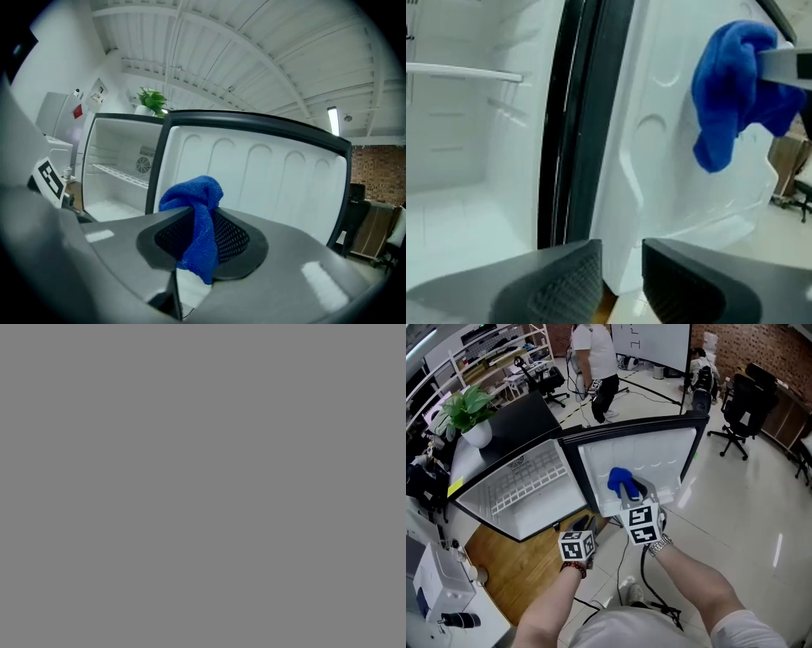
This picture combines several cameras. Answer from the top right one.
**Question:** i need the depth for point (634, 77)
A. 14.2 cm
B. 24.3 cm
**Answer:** A.

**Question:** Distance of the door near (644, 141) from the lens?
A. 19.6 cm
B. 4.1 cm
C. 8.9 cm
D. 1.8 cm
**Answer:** A.

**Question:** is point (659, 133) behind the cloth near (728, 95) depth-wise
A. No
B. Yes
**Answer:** B.

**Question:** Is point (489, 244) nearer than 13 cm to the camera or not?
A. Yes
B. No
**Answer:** B.

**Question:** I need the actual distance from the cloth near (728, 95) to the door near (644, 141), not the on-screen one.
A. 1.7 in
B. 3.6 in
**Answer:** B.

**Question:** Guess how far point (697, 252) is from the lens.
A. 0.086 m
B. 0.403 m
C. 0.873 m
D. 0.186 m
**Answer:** A.

